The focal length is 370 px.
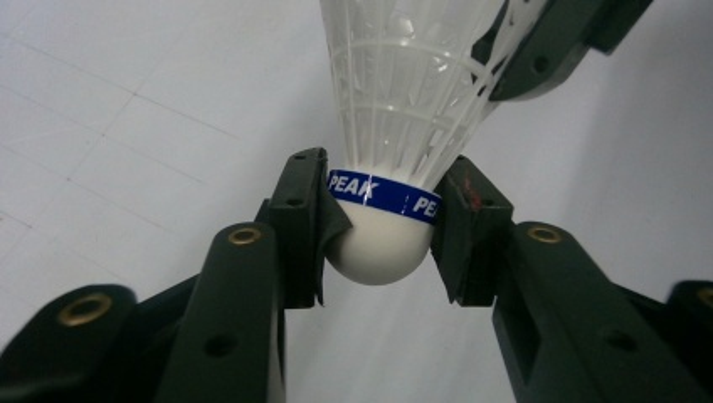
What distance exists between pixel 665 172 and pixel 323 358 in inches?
7.54

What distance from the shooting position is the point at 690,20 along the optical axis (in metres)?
0.21

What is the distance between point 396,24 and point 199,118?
0.16 m

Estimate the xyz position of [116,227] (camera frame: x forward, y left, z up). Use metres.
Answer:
(0.183, 0.121, -0.013)

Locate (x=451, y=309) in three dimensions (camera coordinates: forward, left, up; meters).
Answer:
(0.165, -0.044, -0.049)

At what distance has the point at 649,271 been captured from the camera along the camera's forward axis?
0.17 metres

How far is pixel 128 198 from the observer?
18.8 centimetres

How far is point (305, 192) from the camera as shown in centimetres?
8.2

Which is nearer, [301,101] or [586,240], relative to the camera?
[586,240]

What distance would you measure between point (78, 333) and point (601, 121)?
0.757 feet

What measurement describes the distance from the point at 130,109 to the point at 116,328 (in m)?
0.20

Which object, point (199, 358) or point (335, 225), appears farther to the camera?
point (335, 225)

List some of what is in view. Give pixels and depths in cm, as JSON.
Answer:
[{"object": "shuttlecock", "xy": [387, 158], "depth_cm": 8.3}]

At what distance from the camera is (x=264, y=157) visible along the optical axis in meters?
0.19

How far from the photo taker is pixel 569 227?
17.5cm

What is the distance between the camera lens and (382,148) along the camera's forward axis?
8.3cm

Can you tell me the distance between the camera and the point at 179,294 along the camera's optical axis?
0.06m

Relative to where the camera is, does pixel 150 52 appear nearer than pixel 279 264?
No
